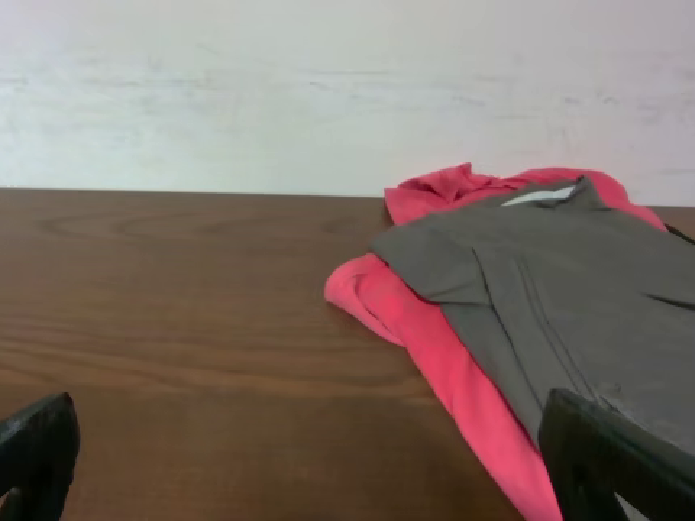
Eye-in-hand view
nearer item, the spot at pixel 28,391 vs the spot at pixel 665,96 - the spot at pixel 28,391
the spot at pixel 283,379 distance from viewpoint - 332 millimetres
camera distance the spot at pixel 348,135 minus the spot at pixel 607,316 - 231 millimetres
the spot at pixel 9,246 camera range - 469 millimetres
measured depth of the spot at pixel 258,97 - 558 millimetres
